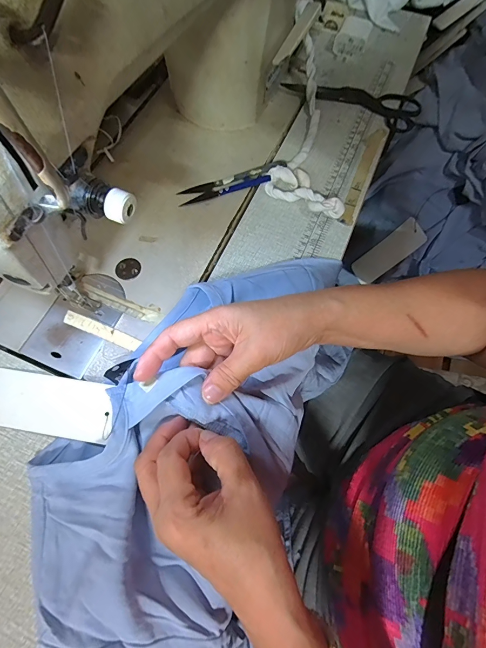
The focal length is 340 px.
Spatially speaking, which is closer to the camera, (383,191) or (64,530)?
(64,530)

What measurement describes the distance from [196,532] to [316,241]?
278 mm

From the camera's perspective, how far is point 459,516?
0.864 feet

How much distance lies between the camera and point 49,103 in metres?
0.16

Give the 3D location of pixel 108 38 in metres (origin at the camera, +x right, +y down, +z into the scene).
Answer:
(-0.071, -0.151, 0.180)

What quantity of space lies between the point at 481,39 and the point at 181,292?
1.907 feet

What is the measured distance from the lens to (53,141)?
0.564 feet

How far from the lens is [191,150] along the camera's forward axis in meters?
0.40

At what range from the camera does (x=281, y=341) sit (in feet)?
0.80

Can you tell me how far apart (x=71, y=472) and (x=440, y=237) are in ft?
1.73

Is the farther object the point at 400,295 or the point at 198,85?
the point at 198,85

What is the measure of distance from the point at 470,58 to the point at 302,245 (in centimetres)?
44.7

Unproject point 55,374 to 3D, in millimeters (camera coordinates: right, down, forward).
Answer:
(-160, 43, 293)

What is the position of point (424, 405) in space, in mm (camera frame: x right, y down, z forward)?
(234, 105, 441)

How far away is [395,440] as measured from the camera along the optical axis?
1.270 ft

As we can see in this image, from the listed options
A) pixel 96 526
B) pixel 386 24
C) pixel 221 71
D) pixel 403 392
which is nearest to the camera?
pixel 96 526

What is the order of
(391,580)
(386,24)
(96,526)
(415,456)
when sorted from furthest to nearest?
(386,24), (415,456), (391,580), (96,526)

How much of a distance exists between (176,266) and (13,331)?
6.25 inches

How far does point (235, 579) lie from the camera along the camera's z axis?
197 millimetres

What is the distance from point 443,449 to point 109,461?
0.28 m

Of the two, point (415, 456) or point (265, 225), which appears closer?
point (415, 456)

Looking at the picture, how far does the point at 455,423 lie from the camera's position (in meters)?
0.32

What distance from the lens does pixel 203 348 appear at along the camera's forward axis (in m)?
0.26
